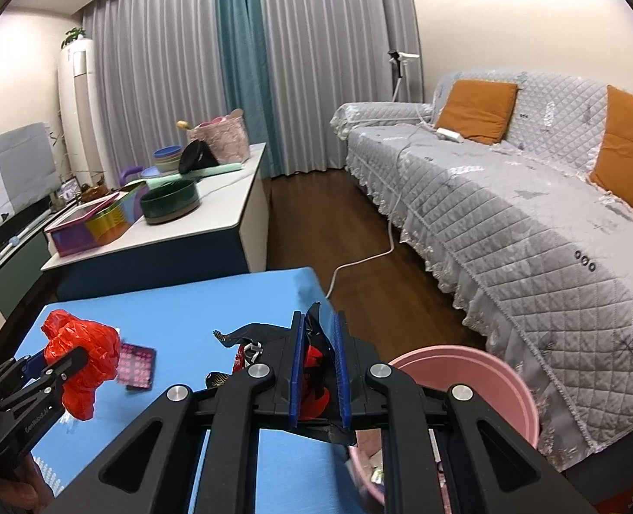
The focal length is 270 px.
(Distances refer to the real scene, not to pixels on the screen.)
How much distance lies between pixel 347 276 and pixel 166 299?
0.66 meters

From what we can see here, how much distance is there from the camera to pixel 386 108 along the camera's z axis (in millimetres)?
1572

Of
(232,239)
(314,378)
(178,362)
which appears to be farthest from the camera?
(232,239)

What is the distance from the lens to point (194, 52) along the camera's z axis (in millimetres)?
1540

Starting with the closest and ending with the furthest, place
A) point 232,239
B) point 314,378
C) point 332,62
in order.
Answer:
point 314,378, point 232,239, point 332,62

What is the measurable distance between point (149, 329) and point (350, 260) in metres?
0.82

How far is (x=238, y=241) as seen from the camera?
0.46 metres

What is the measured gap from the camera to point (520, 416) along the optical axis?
0.23 meters

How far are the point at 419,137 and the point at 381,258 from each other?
627 mm

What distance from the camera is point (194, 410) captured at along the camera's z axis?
0.07 meters

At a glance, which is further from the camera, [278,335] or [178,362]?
[178,362]

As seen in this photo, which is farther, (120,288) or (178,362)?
(120,288)

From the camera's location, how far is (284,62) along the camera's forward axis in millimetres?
1731

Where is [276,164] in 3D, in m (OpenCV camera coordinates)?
(-0.341, -0.797, 2.173)

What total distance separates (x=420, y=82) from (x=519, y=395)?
245.7 cm

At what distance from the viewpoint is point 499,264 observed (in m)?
0.48

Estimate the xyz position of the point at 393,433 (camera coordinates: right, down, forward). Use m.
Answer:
(0.019, 0.044, 0.054)

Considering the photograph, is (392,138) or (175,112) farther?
(175,112)

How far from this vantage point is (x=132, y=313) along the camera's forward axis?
0.41 metres

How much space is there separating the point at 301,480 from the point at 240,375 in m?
0.21

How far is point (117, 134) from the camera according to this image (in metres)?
1.73

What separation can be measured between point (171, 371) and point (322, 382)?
30.8cm

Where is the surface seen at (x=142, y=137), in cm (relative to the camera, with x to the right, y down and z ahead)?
(-154.2, -105.6, 182.0)
